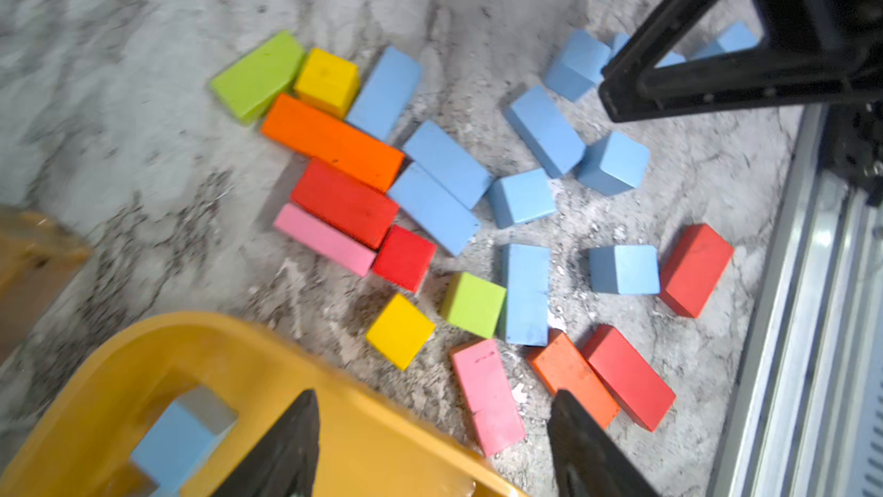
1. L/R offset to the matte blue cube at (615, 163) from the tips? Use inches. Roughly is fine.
For the matte blue cube at (615, 163): 5 in to the right.
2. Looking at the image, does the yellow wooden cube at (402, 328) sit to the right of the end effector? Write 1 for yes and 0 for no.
0
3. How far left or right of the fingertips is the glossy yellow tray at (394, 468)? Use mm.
Should be 21 mm to the left.
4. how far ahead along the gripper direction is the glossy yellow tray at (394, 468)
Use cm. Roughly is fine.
6 cm ahead.
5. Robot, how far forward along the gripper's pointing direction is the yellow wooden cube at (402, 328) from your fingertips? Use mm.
89 mm along the approach axis.
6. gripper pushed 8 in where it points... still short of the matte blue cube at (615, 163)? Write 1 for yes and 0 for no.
0
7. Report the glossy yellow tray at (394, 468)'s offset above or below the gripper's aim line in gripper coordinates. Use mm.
In the gripper's frame, the vertical correction needed to align with the glossy yellow tray at (394, 468) is 140 mm down.
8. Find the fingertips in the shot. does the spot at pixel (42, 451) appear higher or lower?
In the shot, the spot at pixel (42, 451) appears lower than the fingertips.
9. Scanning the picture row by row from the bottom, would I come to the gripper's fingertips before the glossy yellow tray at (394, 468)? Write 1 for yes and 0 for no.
0.
